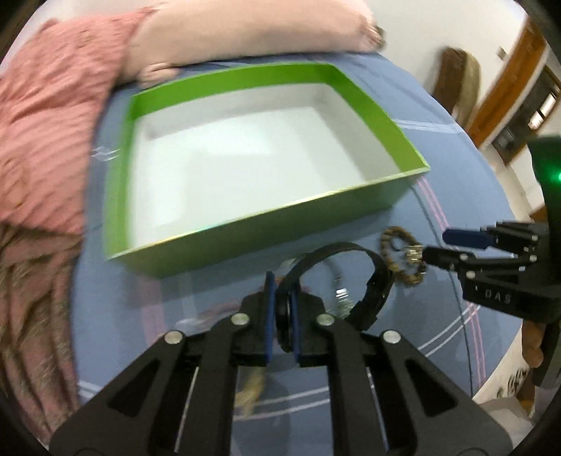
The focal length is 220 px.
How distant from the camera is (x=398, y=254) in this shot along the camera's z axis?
0.681ft

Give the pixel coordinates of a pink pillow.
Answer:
(245,31)

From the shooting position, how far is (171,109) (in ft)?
0.737

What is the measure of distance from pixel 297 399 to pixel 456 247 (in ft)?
0.857

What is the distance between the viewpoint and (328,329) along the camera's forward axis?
0.232ft

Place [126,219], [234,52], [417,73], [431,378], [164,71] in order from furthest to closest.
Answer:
[417,73] → [234,52] → [164,71] → [126,219] → [431,378]

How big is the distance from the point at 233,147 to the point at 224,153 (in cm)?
1.4

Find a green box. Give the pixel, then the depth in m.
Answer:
[245, 242], 0.167 m

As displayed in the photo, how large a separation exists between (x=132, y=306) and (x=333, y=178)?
25.4 cm

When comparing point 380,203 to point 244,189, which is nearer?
point 380,203

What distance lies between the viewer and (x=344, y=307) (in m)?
0.181

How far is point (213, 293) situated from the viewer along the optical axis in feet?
0.581

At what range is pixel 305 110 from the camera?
0.290 metres

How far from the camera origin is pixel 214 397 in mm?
41

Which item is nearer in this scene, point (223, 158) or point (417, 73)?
point (223, 158)

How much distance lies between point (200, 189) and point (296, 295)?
0.168m

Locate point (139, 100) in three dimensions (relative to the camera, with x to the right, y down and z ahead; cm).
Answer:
(-17.3, -15.1, 19.1)

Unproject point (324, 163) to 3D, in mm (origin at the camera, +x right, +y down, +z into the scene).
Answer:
(52, -71, 247)

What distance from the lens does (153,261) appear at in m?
0.138

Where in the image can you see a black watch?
[372, 294]

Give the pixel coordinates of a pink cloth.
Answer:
(45,133)
